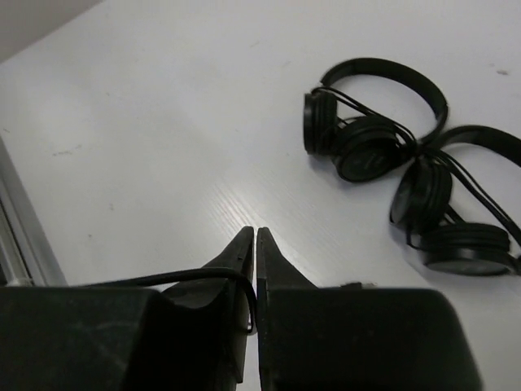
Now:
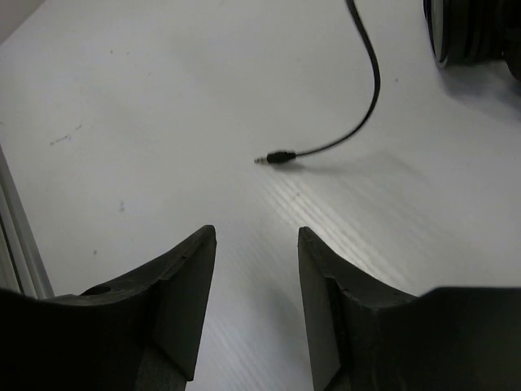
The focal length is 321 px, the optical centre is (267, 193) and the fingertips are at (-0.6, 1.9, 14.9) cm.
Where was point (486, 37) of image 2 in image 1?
[320, 147]
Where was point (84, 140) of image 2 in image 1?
[83, 156]
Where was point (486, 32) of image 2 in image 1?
[320, 146]
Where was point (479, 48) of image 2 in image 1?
[319, 150]
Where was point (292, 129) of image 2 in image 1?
[234, 169]
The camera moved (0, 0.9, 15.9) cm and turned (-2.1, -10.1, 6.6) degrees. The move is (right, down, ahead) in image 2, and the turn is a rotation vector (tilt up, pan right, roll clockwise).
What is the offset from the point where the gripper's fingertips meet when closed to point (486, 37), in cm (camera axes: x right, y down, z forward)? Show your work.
In image 1: (320, 147)
Lens distortion: small
Corrected for the turn = (320, 147) rotated by (2.1, 10.1, -6.6) degrees = (374, 123)
Shift in x = 374 - 486 = -112 px
Pixels from centre = 374 - 267 = 107 px
Depth = (focal length * move right - pixels from centre * move ahead) / shift = (321 * 0 - 107 * 15.9) / (-112) = (0 - 1701.3) / (-112) = -1701.3 / (-112) = 15.2 cm
Right of the camera: about 10.5 cm
Down from the camera: about -7.5 cm
Offset = (right, down, depth) - fingertips = (10.5, -7.5, 15.2) - (-0.6, 1.9, 14.9) = (11.1, -9.4, 0.3) cm
Between the fingers? no
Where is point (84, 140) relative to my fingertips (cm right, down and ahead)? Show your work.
In image 1: (83, 156)
Lens distortion: small
Corrected for the turn = (83, 156) rotated by (2.1, 10.1, -6.6) degrees = (148, 164)
Shift in x = 148 - 84 = 64 px
Pixels from centre = 148 - 267 = -119 px
Depth = (focal length * move right - pixels from centre * move ahead) / shift = (321 * 0 - (-119) * 15.9) / 64 = (0 - (-1892.1)) / 64 = 1892.1 / 64 = 29.6 cm
Right of the camera: about -17.2 cm
Down from the camera: about -4.9 cm
Offset = (right, down, depth) - fingertips = (-17.2, -4.9, 29.6) - (-0.6, 1.9, 14.9) = (-16.6, -6.8, 14.7) cm
Between the fingers? no
